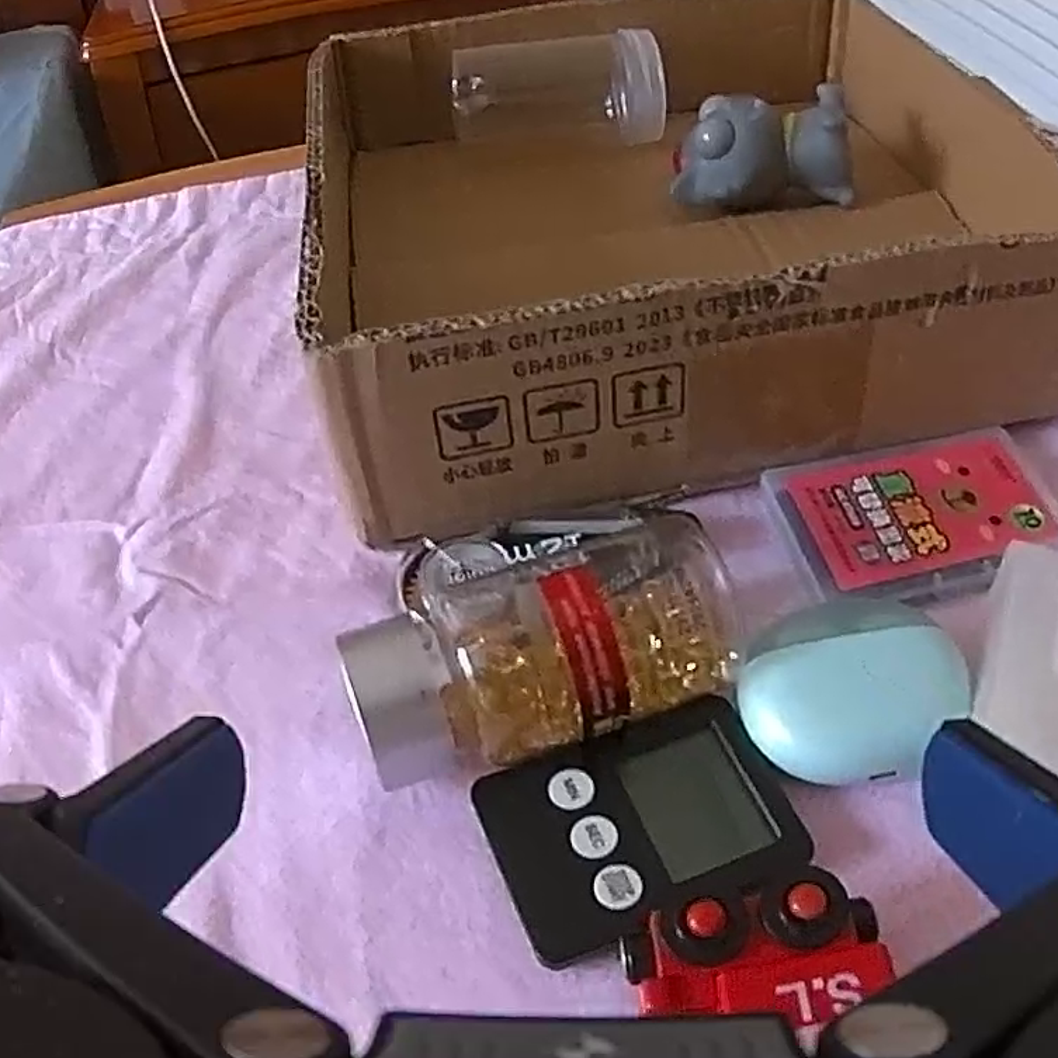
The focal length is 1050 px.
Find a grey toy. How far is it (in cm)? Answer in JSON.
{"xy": [739, 155], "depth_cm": 38.7}
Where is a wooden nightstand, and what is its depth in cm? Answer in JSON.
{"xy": [247, 14], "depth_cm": 85.7}
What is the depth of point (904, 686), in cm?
24.4
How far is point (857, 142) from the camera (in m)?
0.46
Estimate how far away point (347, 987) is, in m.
0.21
